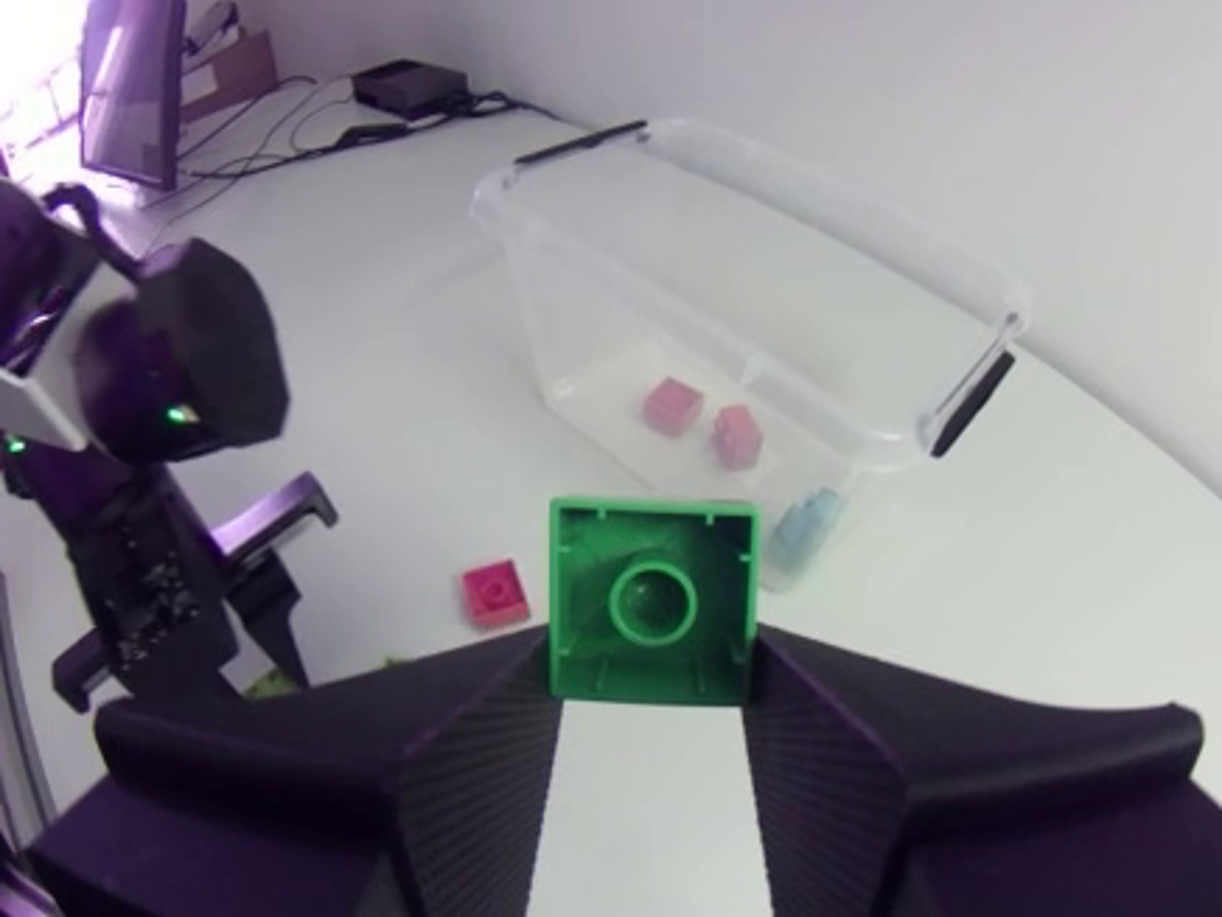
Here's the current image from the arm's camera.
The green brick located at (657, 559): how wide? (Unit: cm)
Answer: About 3.2 cm.
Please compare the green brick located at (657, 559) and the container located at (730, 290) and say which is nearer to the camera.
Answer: The green brick.
